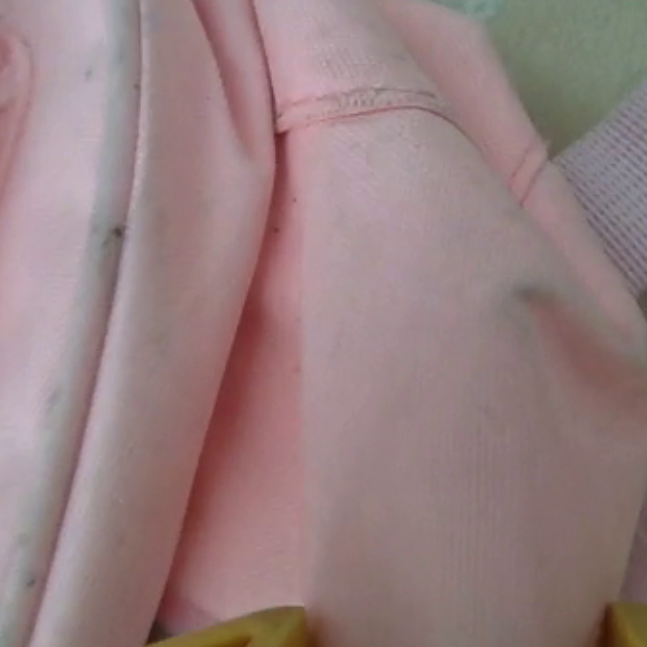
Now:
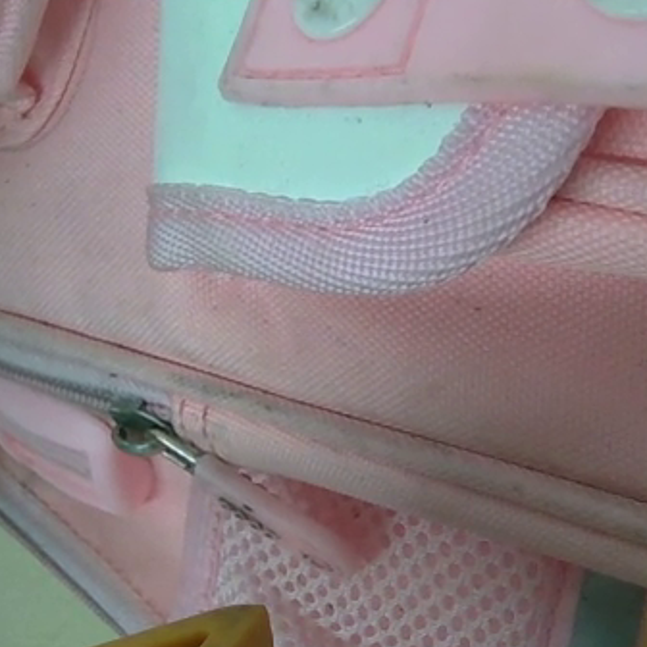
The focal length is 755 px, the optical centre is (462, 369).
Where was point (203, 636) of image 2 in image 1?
on the gripper
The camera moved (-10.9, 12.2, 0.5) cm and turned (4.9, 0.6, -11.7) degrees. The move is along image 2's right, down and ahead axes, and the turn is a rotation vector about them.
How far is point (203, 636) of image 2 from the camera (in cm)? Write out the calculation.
Match in image 1: it moves with the camera, so can't triangulate
Estimated depth ≈ 8.2 cm
